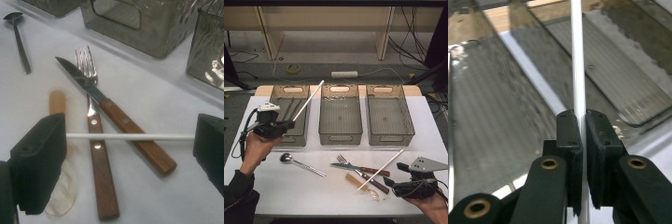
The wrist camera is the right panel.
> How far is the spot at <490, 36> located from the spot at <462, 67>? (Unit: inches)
2.7in
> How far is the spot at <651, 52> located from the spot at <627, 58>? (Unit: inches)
1.8in
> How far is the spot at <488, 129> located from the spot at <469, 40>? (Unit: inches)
6.1in
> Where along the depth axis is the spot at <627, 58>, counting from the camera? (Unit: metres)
0.360m
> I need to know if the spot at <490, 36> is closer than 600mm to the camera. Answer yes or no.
yes
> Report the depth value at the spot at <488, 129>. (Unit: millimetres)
254mm
